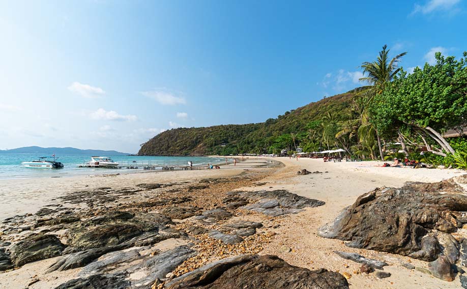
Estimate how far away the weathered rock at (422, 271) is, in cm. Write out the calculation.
Edge pixels: (415, 268), (431, 273)
Actual size ≈ 33.0 cm
Apparent size = √((431 - 415)² + (273 - 268)²) = 17 px
Focal length ≈ 190 px
Distance from the camera = focal length · actual size / apparent size = 190 · 33.0 / 17 = 368.8 cm
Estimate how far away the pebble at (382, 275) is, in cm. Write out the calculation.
Edge pixels: (375, 274), (391, 274)
Actual size ≈ 30.9 cm
Apparent size = 391 - 375 = 16 px
Distance from the camera = focal length · actual size / apparent size = 190 · 30.9 / 16 = 366.9 cm
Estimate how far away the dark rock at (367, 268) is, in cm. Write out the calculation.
Edge pixels: (359, 268), (374, 268)
Actual size ≈ 29.0 cm
Apparent size = 374 - 359 = 15 px
Distance from the camera = focal length · actual size / apparent size = 190 · 29.0 / 15 = 367.3 cm
